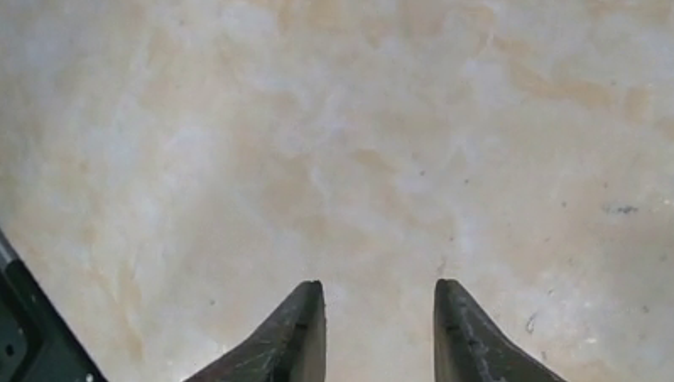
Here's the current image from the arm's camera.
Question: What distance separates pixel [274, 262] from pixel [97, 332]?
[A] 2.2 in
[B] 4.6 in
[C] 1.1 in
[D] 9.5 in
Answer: B

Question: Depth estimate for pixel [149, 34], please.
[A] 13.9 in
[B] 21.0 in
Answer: A

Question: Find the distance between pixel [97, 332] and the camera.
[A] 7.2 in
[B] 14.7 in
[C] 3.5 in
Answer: B

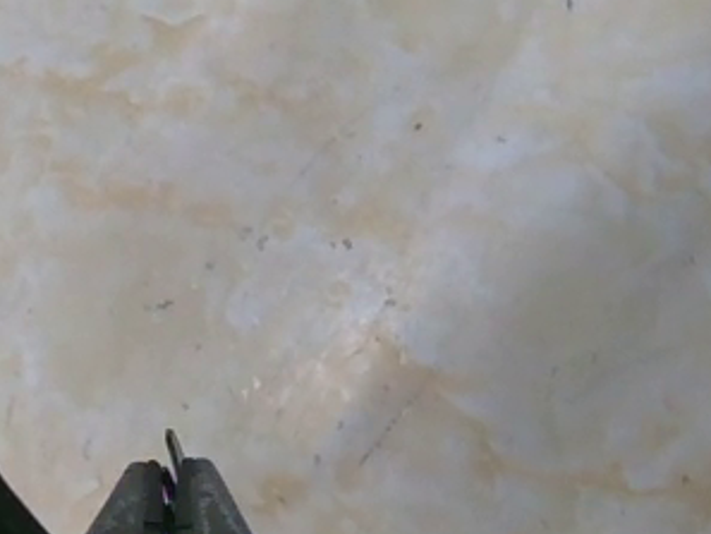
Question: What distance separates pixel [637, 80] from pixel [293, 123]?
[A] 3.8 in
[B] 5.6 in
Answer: A

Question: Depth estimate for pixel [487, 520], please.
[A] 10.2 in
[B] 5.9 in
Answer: A

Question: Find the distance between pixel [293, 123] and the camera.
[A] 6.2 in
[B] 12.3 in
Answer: B

